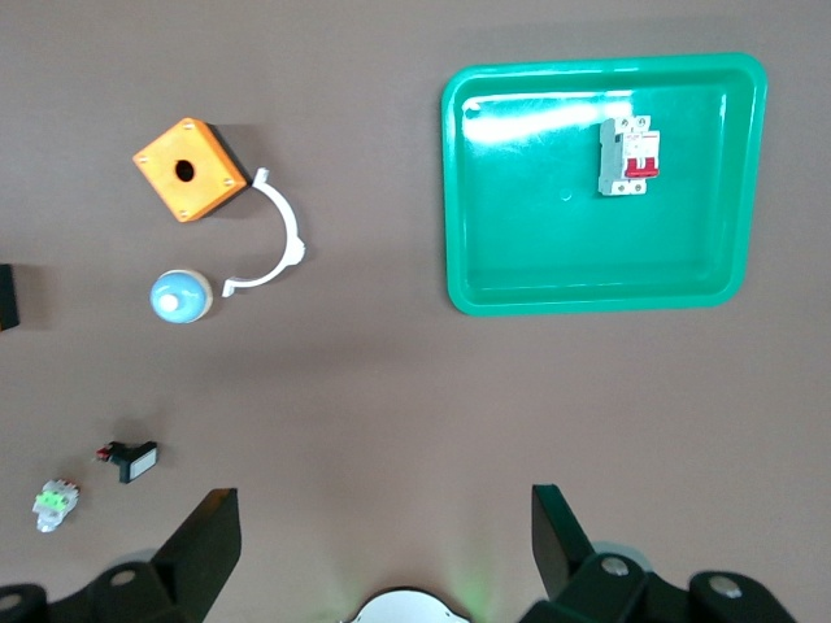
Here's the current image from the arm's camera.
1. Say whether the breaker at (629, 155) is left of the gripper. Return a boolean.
false
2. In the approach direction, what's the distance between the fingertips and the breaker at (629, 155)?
34.6 cm
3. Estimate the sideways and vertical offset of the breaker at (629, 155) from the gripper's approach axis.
22.0 cm right; 17.6 cm up
